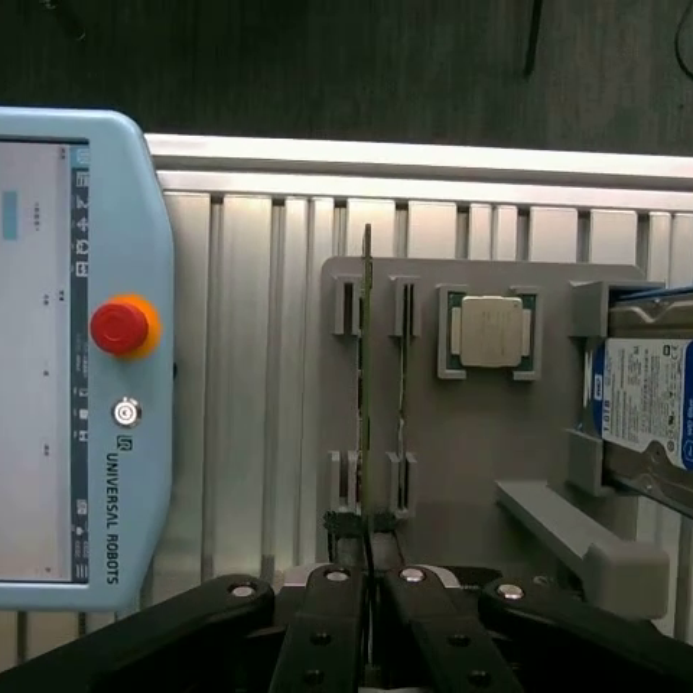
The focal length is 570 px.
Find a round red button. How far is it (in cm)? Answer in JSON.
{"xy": [119, 328], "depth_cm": 30.8}
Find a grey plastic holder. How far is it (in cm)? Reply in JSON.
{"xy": [622, 573], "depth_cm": 22.9}
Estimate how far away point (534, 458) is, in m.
0.367
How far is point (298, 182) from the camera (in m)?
0.367
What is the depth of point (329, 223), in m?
0.368
